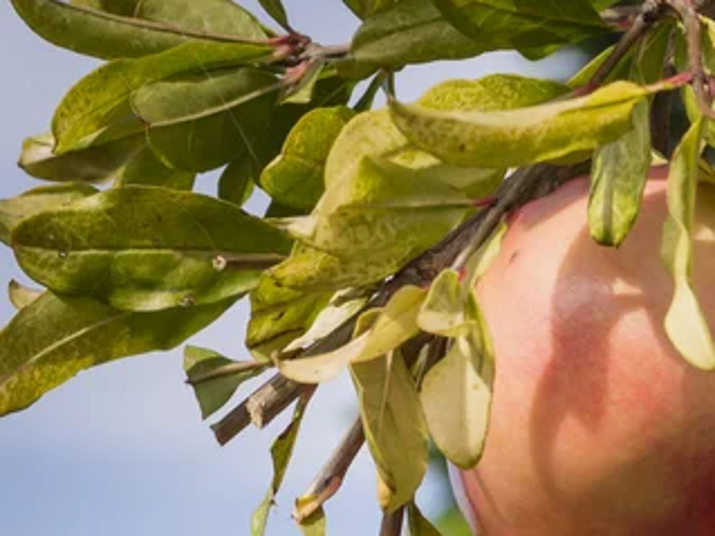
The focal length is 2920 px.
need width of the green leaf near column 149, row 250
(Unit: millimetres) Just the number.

27

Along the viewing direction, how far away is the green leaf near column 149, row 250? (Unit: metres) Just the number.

0.651

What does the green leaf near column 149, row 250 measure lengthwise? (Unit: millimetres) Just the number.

61

